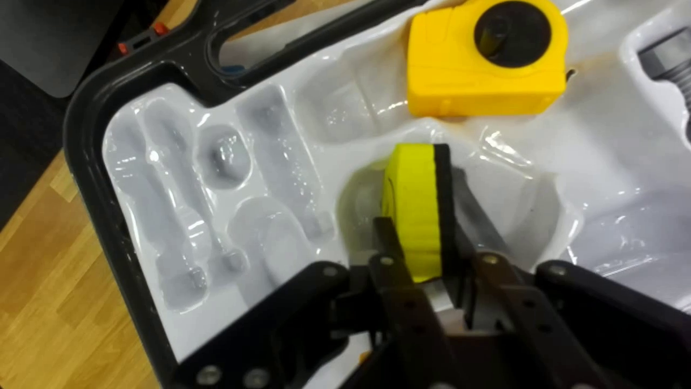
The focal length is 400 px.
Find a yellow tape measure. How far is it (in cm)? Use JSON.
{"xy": [486, 69], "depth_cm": 15.9}
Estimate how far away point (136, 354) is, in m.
0.361
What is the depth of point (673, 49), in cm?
15.0
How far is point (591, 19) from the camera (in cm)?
17.1
